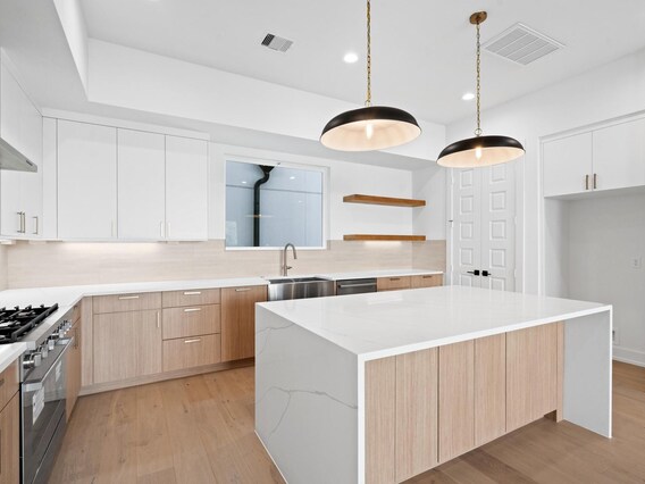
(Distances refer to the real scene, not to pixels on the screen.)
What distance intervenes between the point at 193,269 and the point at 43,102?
196 centimetres

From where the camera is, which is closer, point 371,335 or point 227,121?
point 371,335

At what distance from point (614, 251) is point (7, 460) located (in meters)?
5.21

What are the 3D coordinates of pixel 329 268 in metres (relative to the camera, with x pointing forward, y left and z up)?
(4.87, -0.10, -0.36)

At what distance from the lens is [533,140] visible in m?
4.05

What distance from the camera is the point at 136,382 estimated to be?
3.25 meters

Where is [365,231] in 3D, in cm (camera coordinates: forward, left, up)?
(524, -63, 16)

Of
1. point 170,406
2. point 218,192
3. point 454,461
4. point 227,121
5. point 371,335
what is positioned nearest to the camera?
point 371,335

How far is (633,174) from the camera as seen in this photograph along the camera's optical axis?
10.7 feet

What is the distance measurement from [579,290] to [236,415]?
4.12 m

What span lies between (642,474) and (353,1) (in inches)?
133

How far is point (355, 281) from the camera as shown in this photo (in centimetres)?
436

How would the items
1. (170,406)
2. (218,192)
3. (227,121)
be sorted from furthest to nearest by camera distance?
(218,192) → (227,121) → (170,406)

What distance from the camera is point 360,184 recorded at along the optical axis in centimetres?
521

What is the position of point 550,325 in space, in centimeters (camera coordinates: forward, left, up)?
(240, -154, -57)

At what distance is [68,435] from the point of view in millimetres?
2396

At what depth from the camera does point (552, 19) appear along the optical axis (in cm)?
271

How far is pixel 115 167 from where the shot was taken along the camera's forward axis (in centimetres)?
330

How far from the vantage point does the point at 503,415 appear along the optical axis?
82.5 inches

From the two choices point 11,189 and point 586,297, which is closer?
point 11,189

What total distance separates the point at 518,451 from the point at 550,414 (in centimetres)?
59

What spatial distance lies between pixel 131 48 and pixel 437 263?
4.42 m

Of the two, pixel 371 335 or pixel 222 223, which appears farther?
pixel 222 223
